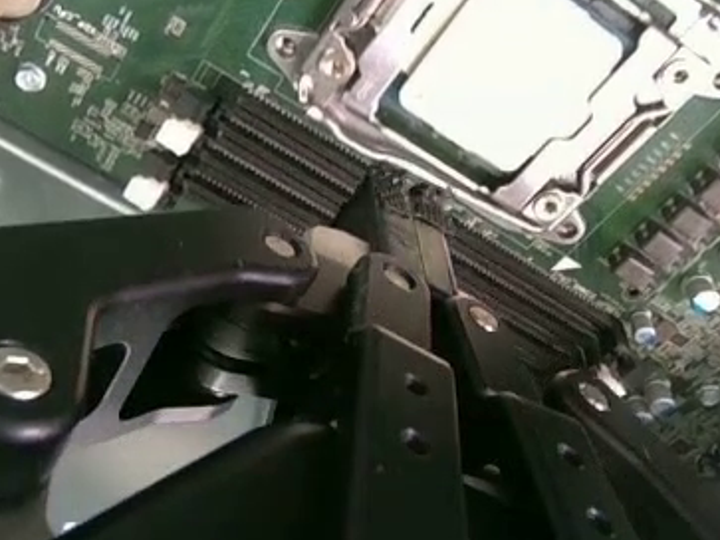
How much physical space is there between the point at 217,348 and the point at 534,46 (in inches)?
4.62

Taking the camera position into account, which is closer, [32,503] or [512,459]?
[32,503]

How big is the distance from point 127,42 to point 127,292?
5.16 inches

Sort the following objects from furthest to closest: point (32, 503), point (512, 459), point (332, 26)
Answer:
point (332, 26), point (512, 459), point (32, 503)

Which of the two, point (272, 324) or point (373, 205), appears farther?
point (373, 205)

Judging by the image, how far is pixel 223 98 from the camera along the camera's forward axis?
0.658 ft

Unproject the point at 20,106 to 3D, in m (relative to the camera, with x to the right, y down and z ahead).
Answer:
(-0.092, -0.045, 0.211)

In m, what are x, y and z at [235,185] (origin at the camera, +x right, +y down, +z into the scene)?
(-0.035, -0.023, 0.219)

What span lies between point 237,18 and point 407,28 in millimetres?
43

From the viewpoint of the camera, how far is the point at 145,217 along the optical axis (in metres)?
0.100

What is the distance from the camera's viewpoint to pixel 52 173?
214 millimetres

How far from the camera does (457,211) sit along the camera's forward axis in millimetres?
225

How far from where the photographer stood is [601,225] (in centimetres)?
22.4

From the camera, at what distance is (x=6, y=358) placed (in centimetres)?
7.1

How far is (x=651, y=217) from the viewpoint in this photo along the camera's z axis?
0.221 m

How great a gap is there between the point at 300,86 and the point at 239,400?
4.15 inches

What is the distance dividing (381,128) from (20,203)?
0.313ft

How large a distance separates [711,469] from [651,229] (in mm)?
106

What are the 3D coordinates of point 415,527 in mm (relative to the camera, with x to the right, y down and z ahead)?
(5, 23, 71)

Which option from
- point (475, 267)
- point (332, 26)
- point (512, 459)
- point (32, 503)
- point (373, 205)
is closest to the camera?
point (32, 503)

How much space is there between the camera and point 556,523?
3.19 inches

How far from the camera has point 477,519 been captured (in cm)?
8.7

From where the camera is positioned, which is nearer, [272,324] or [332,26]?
[272,324]
